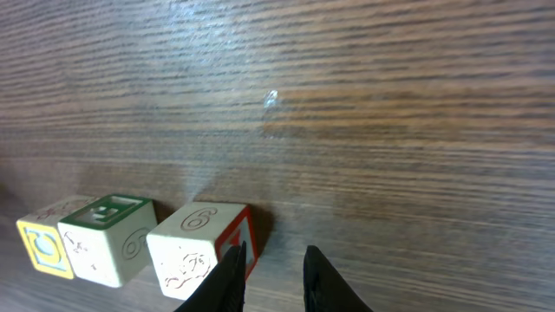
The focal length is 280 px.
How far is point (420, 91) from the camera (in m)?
0.086
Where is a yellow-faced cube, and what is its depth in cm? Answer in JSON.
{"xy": [37, 224], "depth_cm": 13.1}
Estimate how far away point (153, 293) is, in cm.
16.6
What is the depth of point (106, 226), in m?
0.119
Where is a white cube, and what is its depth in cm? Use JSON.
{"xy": [192, 239], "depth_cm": 9.8}
